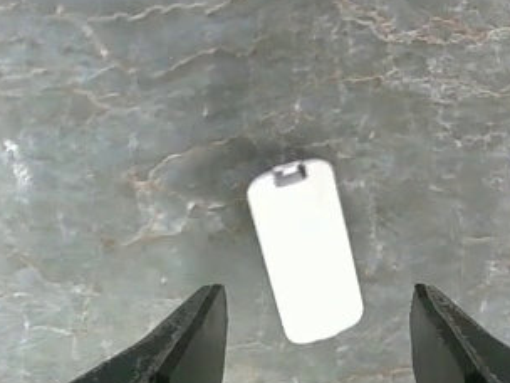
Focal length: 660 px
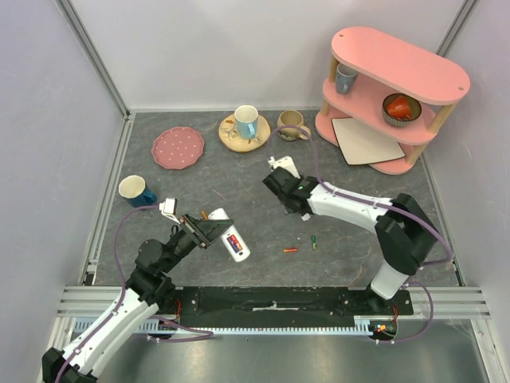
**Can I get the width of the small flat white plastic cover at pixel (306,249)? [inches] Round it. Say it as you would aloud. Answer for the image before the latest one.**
One inch.

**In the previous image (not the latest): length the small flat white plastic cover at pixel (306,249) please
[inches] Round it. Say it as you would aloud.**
Two inches.

